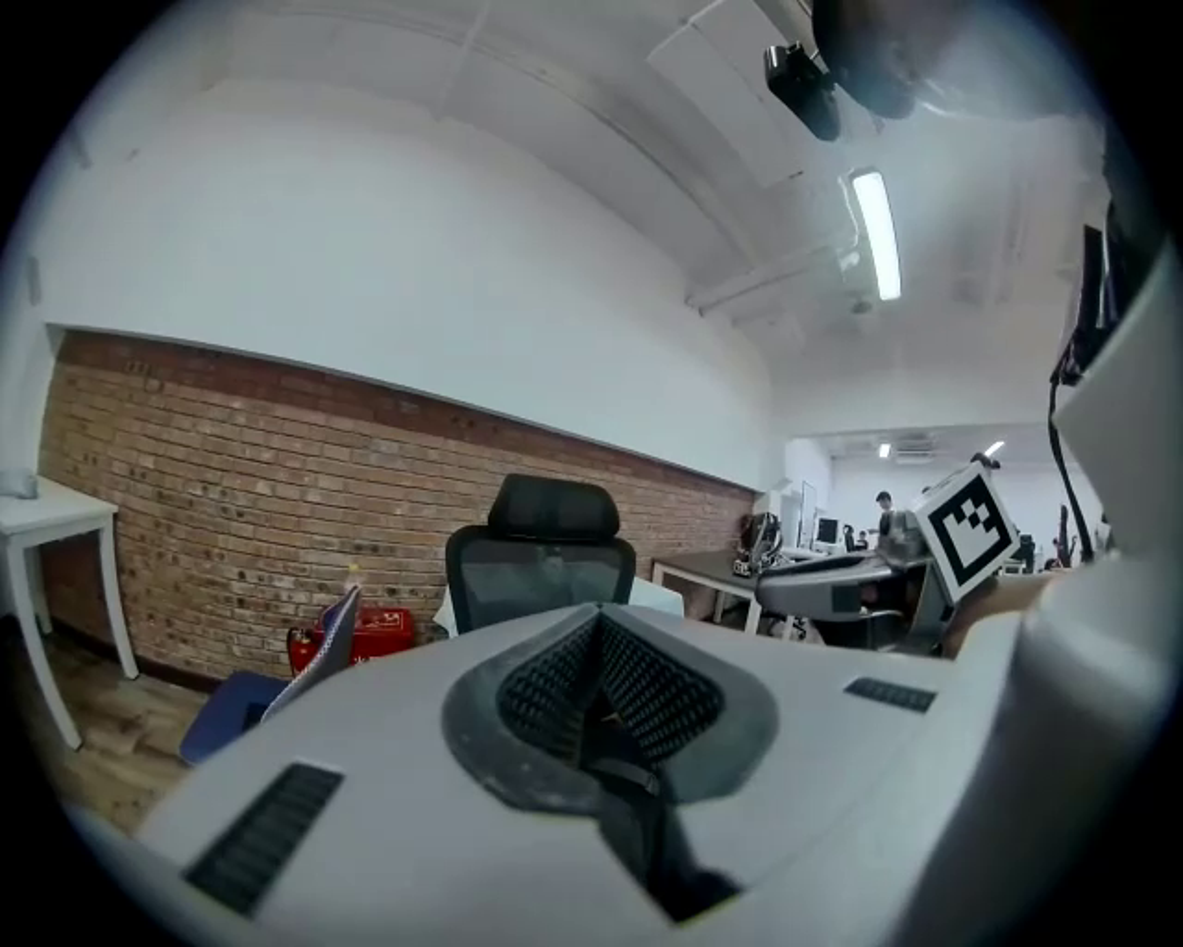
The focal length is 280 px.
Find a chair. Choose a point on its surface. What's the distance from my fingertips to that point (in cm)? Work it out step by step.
Where the fingertips would meet: at (610, 600), depth ≈ 11.0 cm
Chair: at (540, 553), depth ≈ 68.9 cm
Ahead = object depth - fingertip depth = 68.9 - 11.0 = 57.9 cm
Right of the fingertips ≈ -13.6 cm
Down from the fingertips ≈ 15.6 cm
Distance = √(ahead² + right² + down²) = √(57.9² + (-13.6)² + 15.6²) = 61.5 cm
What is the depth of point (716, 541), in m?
2.405
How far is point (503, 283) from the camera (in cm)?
107.9
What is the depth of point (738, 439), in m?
2.376
